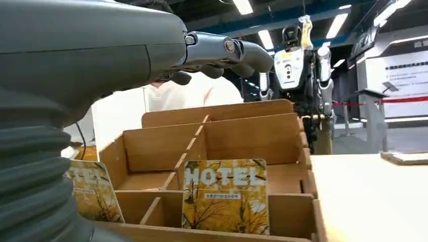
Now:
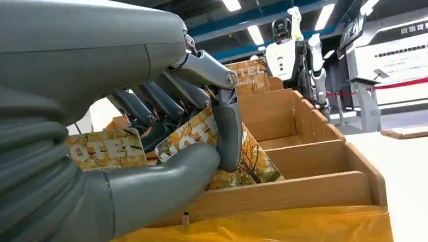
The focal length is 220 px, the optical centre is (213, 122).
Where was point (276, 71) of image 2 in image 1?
[283, 78]
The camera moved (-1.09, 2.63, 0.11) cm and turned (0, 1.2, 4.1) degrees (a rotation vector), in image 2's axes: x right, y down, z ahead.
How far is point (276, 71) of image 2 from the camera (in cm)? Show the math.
Match in image 1: (283, 78)
Lens distortion: small
Corrected for the turn = (283, 78) rotated by (0, -1.2, -4.1) degrees = (275, 74)
Shift in y = 74 − 71 = 3 px, too small to triangulate
Estimated depth ≈ 179.6 cm
